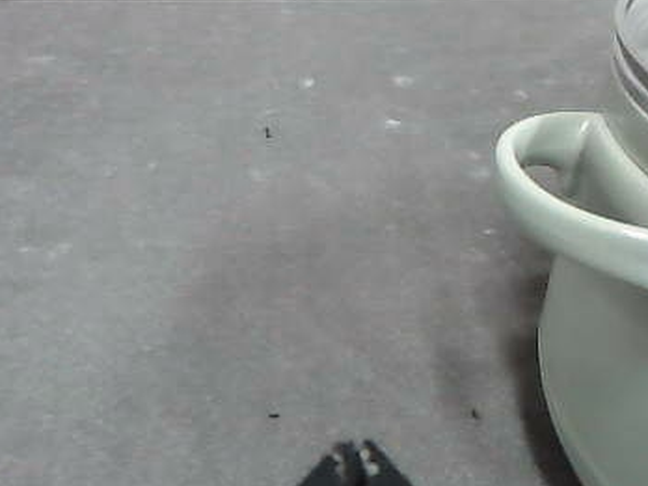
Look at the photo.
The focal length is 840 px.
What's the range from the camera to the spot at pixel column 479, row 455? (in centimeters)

I'd estimate 28.3 centimeters.

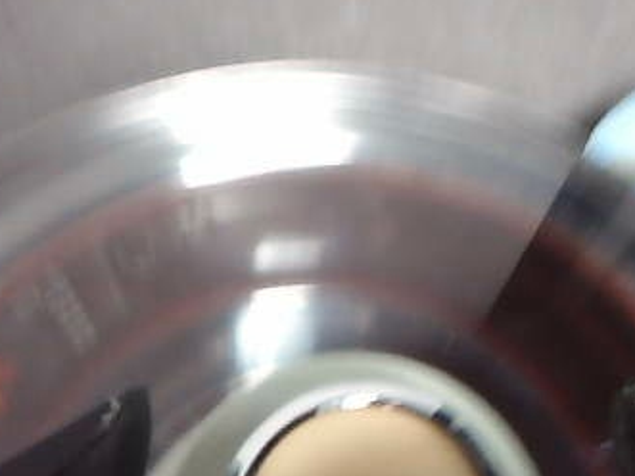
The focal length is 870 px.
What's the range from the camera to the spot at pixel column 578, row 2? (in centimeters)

I'd estimate 42.0 centimeters.

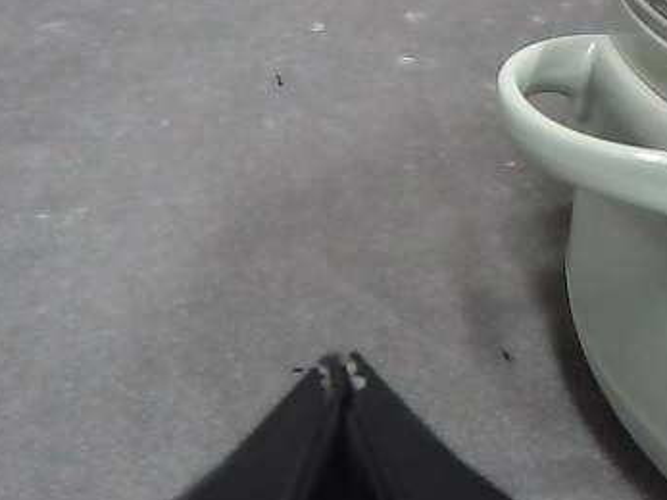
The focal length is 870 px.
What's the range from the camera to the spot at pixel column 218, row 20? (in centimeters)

I'd estimate 59.5 centimeters.

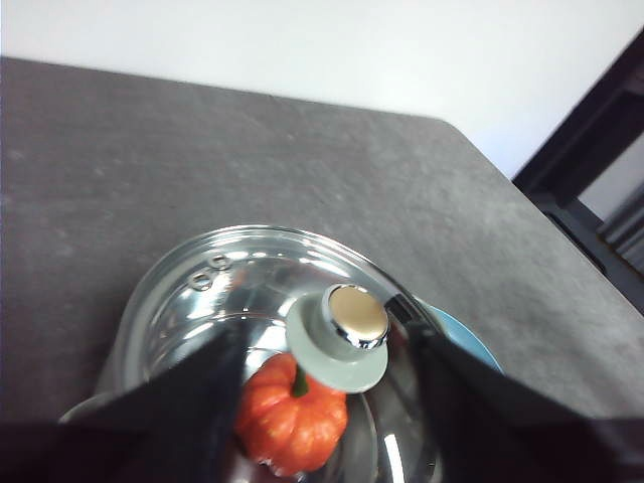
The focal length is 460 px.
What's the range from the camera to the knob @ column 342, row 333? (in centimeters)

I'd estimate 25.0 centimeters.

